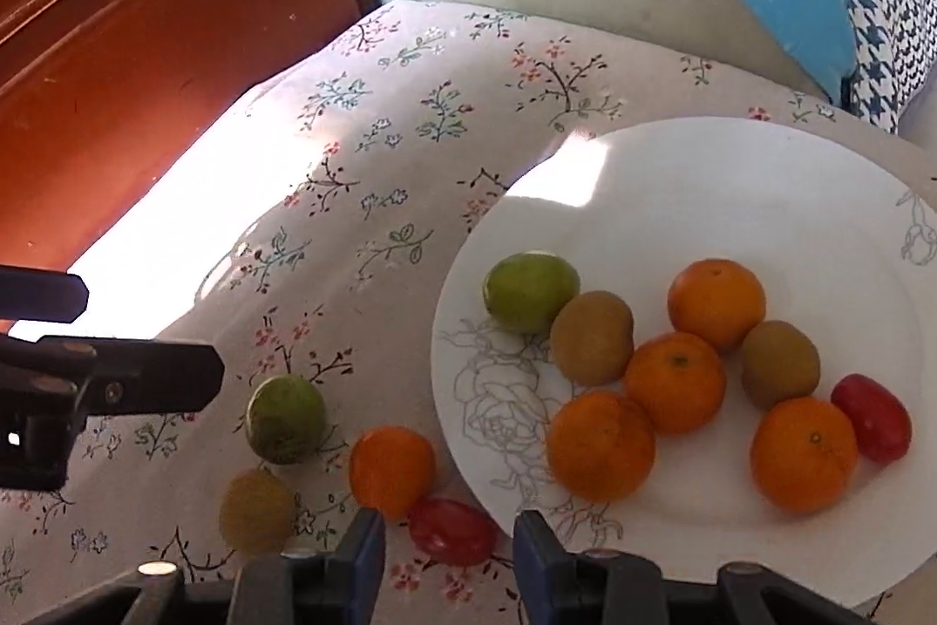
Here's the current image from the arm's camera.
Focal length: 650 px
Tell me the distance between the camera and the white plate at [887, 205]. Answer: 20.2 cm
What length does the red fruit at [451, 531] have? Answer: 2.8 cm
Which is nearer in depth, the dark wooden cabinet at [85, 47] or the red fruit at [451, 531]? Answer: The red fruit
Measure the straight-line distance from the yellowish fruit at [258, 510] to the dark wooden cabinet at [85, 47]. Answer: 28.6 cm
Planning a pinch grasp on the red fruit at [451, 531]: how wide is it? Answer: 2.0 cm
What distance separates the white plate at [887, 205] from the green fruit at [286, 417]? Answer: 24.1 cm
